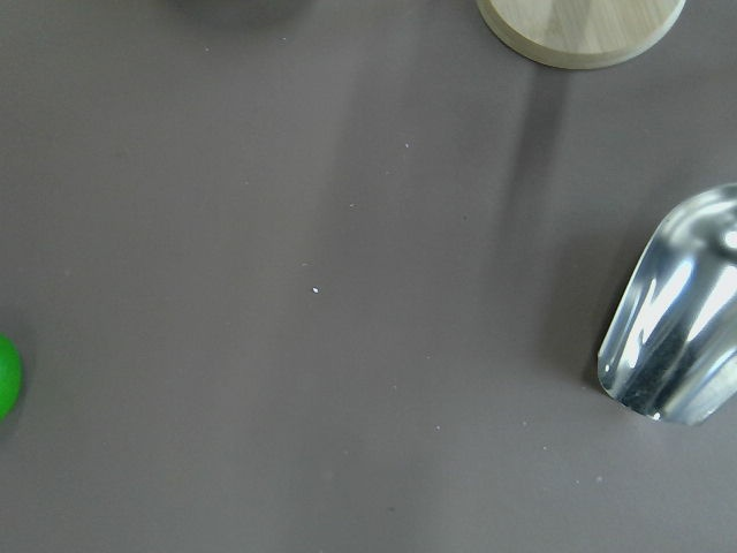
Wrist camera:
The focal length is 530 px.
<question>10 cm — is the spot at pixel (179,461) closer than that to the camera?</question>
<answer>no</answer>
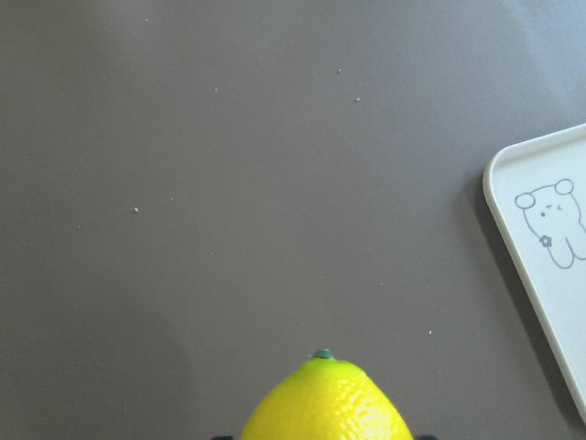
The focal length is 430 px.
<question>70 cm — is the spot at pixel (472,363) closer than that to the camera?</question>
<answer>yes</answer>
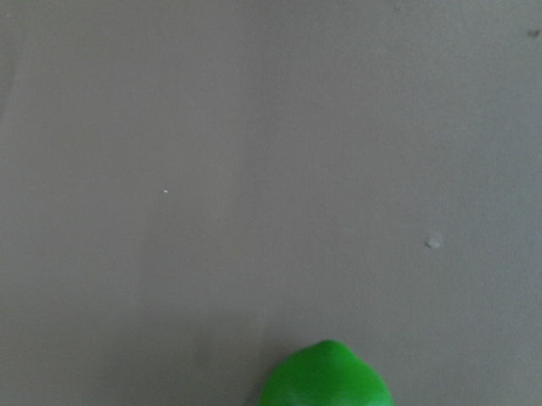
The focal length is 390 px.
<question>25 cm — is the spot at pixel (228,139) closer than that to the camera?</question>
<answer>yes</answer>
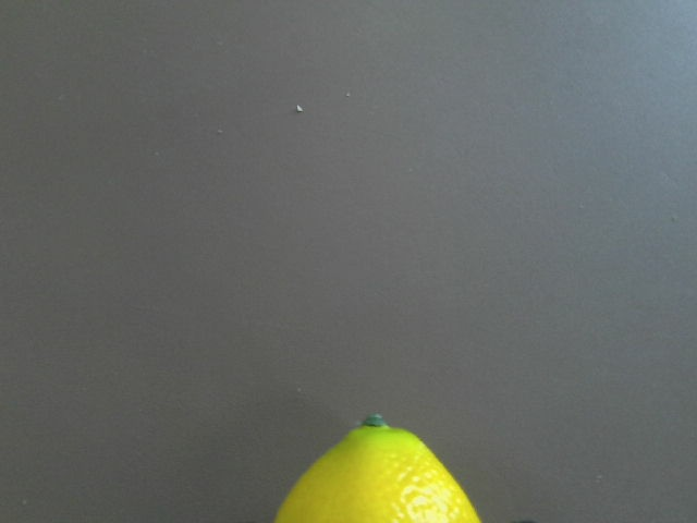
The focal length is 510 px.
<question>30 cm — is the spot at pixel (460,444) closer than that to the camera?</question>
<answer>yes</answer>
